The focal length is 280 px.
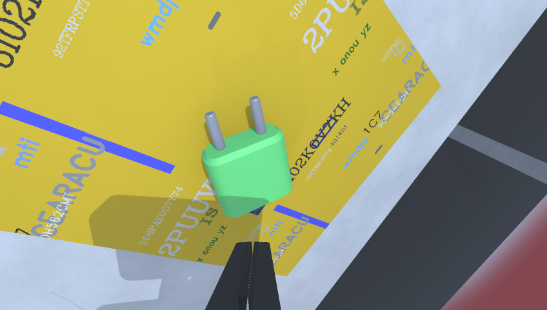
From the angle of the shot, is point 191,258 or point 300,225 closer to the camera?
point 191,258

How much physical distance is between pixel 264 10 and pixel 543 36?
8.154 feet

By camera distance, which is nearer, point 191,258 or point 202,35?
point 202,35

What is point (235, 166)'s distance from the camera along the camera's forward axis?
0.117 meters

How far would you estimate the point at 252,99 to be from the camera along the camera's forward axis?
11.4cm

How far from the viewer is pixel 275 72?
0.403 feet

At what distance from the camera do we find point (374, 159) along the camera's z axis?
7.12 inches

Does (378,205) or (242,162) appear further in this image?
(378,205)

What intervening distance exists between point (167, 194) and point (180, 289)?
0.111 m

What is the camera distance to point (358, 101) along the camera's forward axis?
151mm

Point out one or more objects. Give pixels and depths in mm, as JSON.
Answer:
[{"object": "book", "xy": [148, 98], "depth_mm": 106}, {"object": "plug", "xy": [247, 164], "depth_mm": 119}]

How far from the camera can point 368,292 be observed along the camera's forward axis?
2.570 m

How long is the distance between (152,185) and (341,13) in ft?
0.363

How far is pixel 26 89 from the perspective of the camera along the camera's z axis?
90mm

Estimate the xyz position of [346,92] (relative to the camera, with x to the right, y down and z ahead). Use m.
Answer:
(0.037, -0.032, 0.145)

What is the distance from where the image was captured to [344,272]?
7.206 feet

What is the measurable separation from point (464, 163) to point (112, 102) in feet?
8.320

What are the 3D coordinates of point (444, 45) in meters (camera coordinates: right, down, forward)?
(0.118, -0.076, 0.198)
